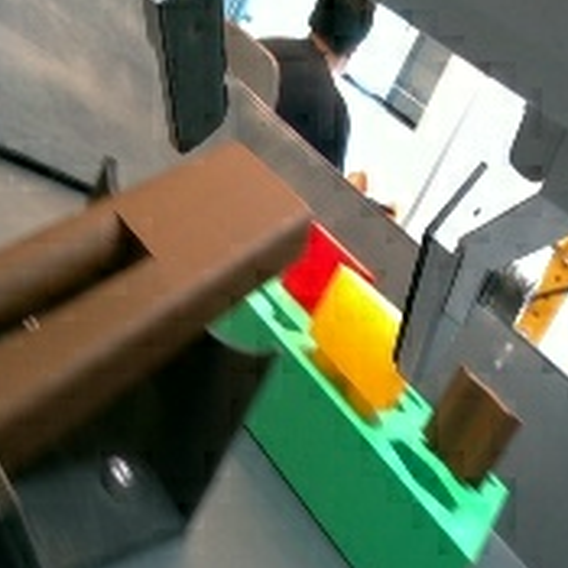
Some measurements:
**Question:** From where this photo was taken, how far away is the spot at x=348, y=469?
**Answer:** 29.3 cm

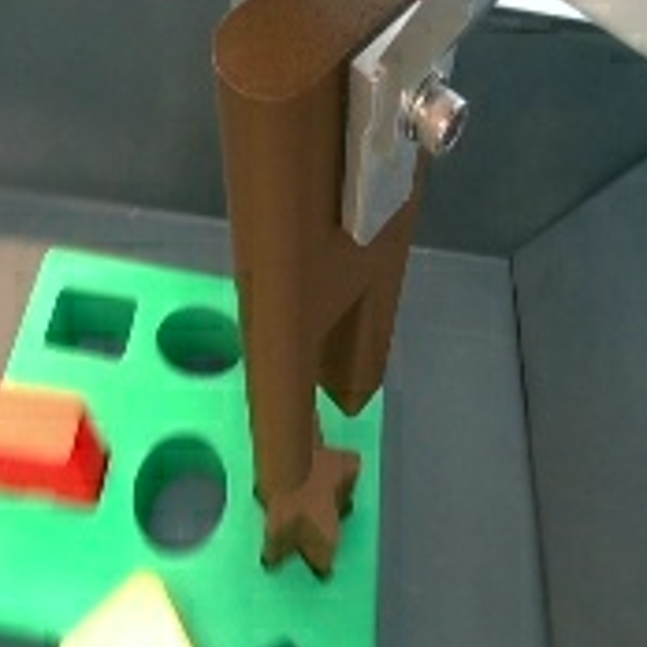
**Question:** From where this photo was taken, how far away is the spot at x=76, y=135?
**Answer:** 42.4 cm

